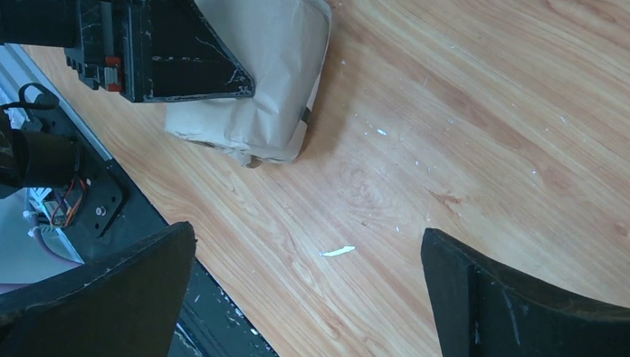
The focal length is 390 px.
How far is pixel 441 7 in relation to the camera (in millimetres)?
302

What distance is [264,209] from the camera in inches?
14.20

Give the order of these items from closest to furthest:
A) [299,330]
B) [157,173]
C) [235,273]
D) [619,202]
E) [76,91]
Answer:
[619,202] → [299,330] → [235,273] → [157,173] → [76,91]

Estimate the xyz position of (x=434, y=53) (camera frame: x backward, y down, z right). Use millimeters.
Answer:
(-302, -98, 94)

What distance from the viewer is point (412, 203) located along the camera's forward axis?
30.5cm

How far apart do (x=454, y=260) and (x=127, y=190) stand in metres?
0.407

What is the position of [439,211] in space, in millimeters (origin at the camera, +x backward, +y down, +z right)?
(-296, 26, 96)

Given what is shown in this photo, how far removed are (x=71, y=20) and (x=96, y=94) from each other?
27.9 centimetres

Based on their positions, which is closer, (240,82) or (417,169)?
(240,82)

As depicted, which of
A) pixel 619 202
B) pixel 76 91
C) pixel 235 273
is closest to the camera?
pixel 619 202

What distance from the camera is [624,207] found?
248mm

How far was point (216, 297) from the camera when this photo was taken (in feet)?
1.246

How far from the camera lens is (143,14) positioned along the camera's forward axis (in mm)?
201

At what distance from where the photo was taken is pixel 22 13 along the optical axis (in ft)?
0.659

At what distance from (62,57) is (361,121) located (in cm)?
40.5

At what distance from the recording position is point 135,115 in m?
0.435

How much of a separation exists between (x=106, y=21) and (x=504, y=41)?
0.859ft

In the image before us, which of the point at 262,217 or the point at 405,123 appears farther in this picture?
the point at 262,217

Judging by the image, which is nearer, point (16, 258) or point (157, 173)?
point (157, 173)

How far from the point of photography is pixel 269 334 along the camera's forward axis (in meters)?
0.354

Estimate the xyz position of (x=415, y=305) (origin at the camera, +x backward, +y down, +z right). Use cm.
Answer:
(-30.1, 10.0, 7.9)

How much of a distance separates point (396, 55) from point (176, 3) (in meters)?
0.173

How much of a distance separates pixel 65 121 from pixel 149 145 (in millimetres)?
133
